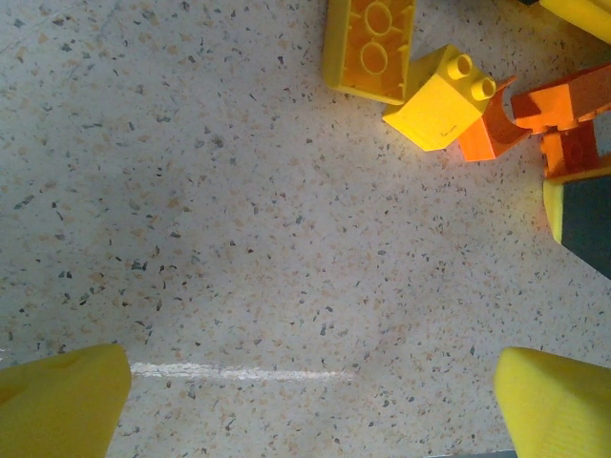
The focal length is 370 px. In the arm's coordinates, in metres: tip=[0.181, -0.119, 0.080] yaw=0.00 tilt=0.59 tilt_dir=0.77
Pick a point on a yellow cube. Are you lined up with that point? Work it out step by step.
Yellow cube: pixel (451, 93)
Spot straight below the gripper: (239, 297)
Error right in the picture ≈ 0.086 m
Error up in the picture ≈ 0.088 m
Picture right, in the arm's axes = (cos(yaw), sin(yaw)) = (cos(0.00), sin(0.00)) = (1.000, 0.000)
Picture up, in the arm's axes = (-sin(yaw), cos(yaw)) = (0.000, 1.000)
Move = error right × picture right + error up × picture up = 0.086 × (1.000, 0.000) + 0.088 × (0.000, 1.000) = (0.086, 0.088) m
Target = tip + move = (0.181, -0.119) + (0.086, 0.088) = (0.267, -0.031) m
Length of the move = √(0.086² + 0.088²) = 0.123 m
Lined up (within 0.02 m)? 0.123 ≥ 0.02, so no
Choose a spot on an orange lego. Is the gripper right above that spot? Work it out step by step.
Orange lego: pixel (571, 100)
Spot straight below the gripper: (239, 297)
Error right in the picture ≈ 0.160 m
Error up in the picture ≈ 0.092 m
Picture right, in the arm's axes = (cos(yaw), sin(yaw)) = (cos(0.00), sin(0.00)) = (1.000, 0.000)
Picture up, in the arm's axes = (-sin(yaw), cos(yaw)) = (0.000, 1.000)
Move = error right × picture right + error up × picture up = 0.160 × (1.000, 0.000) + 0.092 × (0.000, 1.000) = (0.160, 0.092) m
Target = tip + move = (0.181, -0.119) + (0.160, 0.092) = (0.341, -0.027) m
Length of the move = √(0.160² + 0.092²) = 0.185 m
Lined up (within 0.02 m)? 0.185 ≥ 0.02, so no
